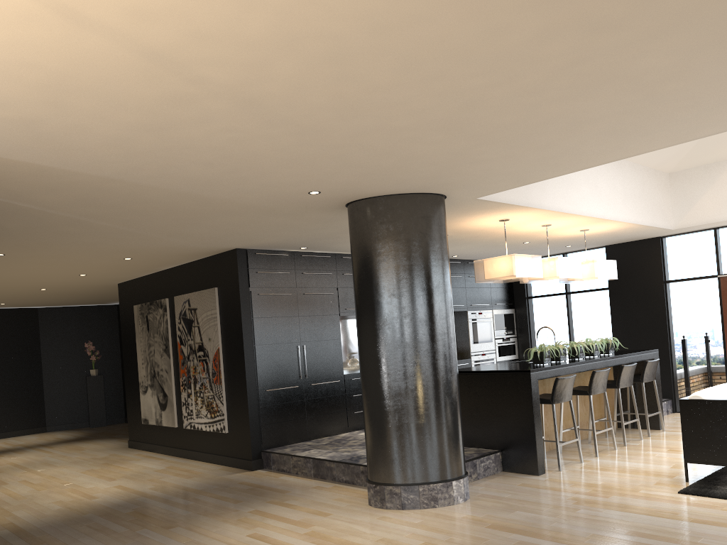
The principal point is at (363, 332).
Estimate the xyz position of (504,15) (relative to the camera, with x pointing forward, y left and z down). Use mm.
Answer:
(2480, -558, -1253)

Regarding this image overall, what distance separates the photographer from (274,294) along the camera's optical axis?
800 cm

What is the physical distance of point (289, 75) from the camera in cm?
288

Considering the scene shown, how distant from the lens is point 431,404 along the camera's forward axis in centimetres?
544

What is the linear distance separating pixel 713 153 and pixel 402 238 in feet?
18.0

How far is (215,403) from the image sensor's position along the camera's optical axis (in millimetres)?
8169

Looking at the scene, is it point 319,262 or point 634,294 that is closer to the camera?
point 319,262

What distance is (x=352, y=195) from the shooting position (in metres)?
5.36

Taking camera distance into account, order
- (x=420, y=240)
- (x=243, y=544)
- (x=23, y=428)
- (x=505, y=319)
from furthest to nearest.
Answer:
(x=23, y=428), (x=505, y=319), (x=420, y=240), (x=243, y=544)

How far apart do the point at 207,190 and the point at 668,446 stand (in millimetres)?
5835

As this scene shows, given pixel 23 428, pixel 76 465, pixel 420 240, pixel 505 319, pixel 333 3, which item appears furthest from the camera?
pixel 23 428

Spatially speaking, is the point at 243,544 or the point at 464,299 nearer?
the point at 243,544

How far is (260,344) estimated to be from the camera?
7.81m

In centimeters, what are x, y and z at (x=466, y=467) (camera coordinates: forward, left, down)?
(620, -102, 133)

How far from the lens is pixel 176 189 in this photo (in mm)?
4736

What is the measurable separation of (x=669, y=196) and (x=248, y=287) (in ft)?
20.1

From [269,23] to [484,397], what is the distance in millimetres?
4996

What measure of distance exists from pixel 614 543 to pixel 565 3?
3369 mm

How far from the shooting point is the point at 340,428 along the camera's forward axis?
8605 mm

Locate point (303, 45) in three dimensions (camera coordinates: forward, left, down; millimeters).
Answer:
(2594, 248, -1190)

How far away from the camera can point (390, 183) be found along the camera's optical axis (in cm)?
505

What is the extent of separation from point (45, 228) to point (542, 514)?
5.01 meters

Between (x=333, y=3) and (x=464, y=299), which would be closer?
(x=333, y=3)
